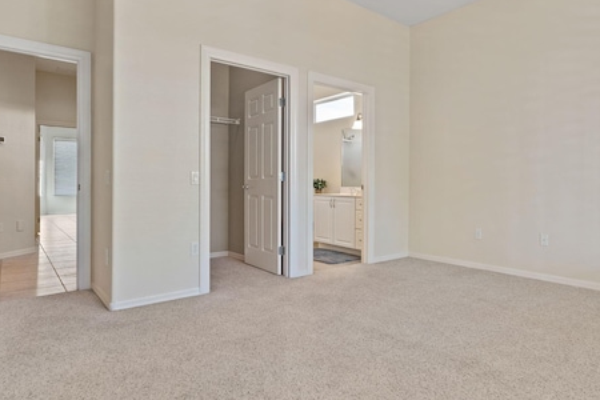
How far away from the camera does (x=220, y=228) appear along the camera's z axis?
543 centimetres

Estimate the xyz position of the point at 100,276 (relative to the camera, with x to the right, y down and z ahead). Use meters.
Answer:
(-1.62, 0.63, 3.50)

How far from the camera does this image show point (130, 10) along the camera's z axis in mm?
3134

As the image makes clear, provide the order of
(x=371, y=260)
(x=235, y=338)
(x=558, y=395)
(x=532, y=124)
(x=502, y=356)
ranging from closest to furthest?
(x=558, y=395)
(x=502, y=356)
(x=235, y=338)
(x=532, y=124)
(x=371, y=260)

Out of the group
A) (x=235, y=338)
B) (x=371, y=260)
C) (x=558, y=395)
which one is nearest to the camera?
(x=558, y=395)

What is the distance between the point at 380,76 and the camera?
15.6 feet

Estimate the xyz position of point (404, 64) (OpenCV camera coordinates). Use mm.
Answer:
(1388, -1780, 4993)

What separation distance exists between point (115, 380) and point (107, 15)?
2.72 metres

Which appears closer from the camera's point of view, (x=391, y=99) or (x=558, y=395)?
(x=558, y=395)

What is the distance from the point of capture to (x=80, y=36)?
3723 mm

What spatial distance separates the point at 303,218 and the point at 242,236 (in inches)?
51.1

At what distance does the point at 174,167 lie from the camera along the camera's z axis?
3359mm

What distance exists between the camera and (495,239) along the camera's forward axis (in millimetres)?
4131

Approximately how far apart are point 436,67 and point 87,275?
437 centimetres

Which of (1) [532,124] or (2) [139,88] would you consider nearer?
(2) [139,88]

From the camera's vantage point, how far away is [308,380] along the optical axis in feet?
6.25

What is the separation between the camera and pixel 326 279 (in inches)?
156

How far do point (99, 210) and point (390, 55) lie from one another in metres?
3.65

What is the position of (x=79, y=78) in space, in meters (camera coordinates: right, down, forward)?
(-1.95, -1.10, 3.75)

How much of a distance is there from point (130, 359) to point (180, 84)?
2.13 meters

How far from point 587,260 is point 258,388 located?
3261 millimetres

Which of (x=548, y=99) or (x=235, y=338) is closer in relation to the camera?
(x=235, y=338)

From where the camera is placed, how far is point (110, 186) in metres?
3.20
